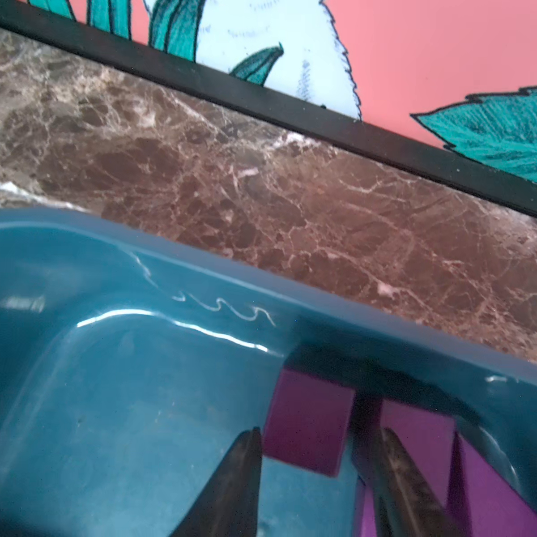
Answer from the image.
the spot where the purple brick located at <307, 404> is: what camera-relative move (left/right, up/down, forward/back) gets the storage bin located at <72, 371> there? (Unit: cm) Right by 10.1 cm, down by 0.5 cm, back by 2.1 cm
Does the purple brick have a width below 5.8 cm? Yes
